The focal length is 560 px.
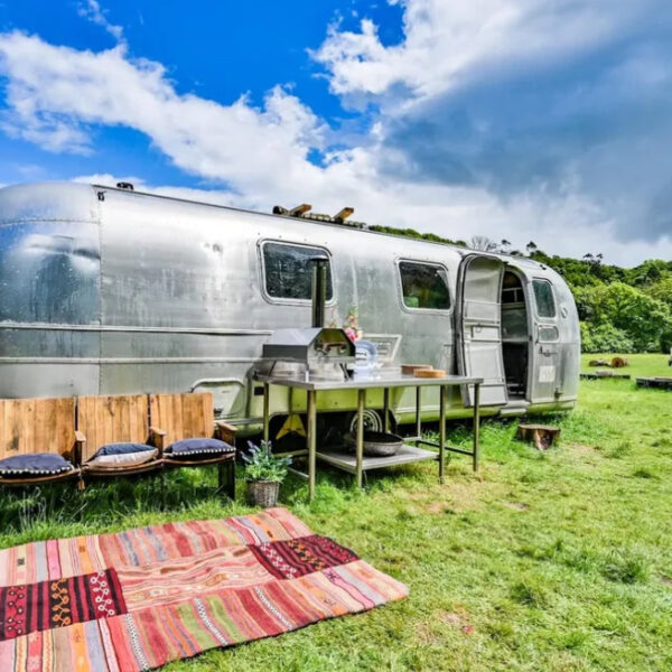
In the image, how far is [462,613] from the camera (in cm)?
325

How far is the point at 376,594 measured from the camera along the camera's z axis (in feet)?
11.1

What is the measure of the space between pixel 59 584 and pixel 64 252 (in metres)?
2.74

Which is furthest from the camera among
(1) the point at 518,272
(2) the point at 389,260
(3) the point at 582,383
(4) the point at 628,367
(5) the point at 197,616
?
(4) the point at 628,367

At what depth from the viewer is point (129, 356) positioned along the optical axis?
501 centimetres

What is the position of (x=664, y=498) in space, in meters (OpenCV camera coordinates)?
(3.27, 1.62, 5.57)

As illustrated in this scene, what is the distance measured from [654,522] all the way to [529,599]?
215 cm

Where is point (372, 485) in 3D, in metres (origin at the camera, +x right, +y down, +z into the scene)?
(0.37, 1.53, 5.71)

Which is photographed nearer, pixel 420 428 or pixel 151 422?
pixel 151 422

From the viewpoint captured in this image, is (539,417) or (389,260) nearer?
(389,260)

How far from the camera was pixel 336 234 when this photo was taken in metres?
6.51

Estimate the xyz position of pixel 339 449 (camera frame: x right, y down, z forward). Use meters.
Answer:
(0.04, 1.25, 6.17)

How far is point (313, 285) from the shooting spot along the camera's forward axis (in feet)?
19.0

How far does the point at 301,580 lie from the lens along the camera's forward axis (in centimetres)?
354

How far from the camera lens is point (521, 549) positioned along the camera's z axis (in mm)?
4207

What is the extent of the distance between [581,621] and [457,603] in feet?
2.27

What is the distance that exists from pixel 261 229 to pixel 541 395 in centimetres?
518

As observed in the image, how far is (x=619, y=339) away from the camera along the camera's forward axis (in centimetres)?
3156

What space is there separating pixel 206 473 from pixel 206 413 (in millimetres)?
842

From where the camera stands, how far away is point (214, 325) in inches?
214

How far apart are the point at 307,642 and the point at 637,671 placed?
1.64 m

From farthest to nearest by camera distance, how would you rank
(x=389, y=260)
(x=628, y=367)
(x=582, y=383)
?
(x=628, y=367), (x=582, y=383), (x=389, y=260)

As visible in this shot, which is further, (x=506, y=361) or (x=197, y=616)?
(x=506, y=361)
